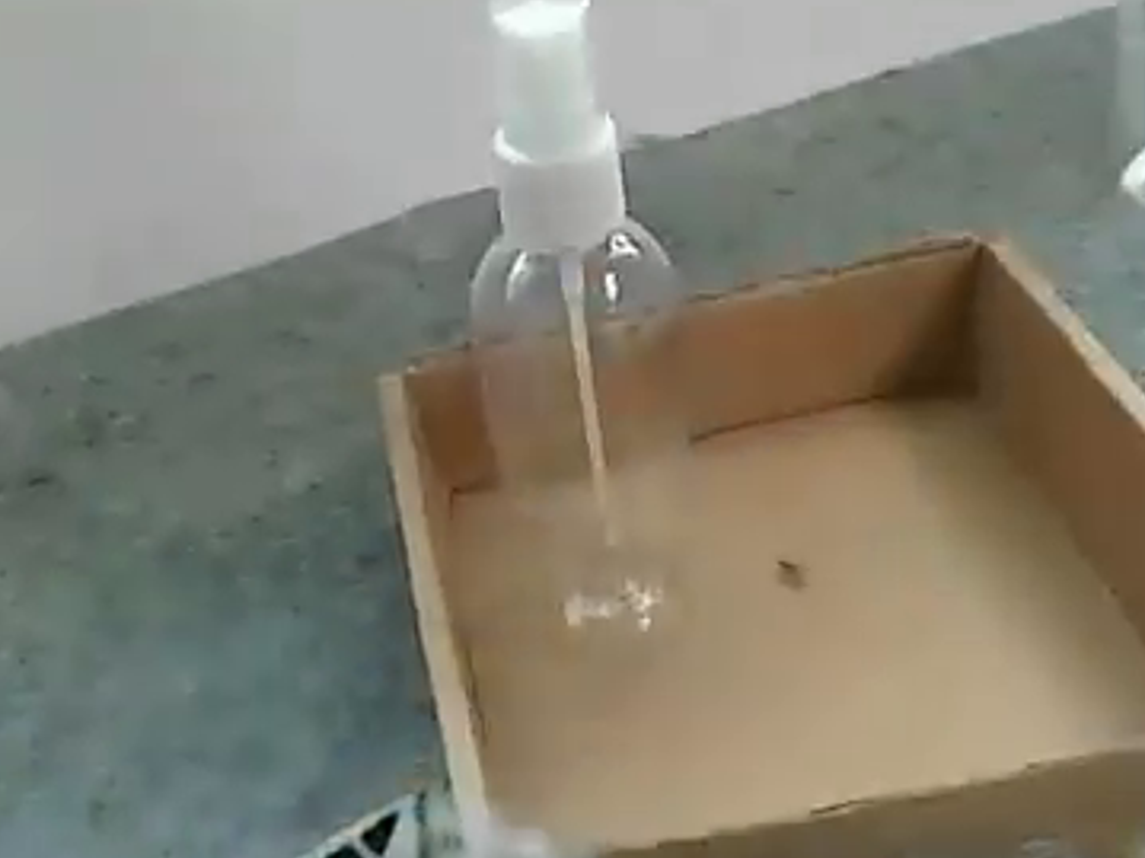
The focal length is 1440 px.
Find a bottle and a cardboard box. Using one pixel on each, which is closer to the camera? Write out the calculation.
Bottle: pixel (578, 291), depth: about 26.8 cm
Cardboard box: pixel (1031, 633), depth: about 31.0 cm
Comparison: 26.8 < 31.0
Answer: bottle
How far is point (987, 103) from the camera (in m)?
0.474
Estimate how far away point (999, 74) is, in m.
0.485
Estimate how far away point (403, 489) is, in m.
0.312
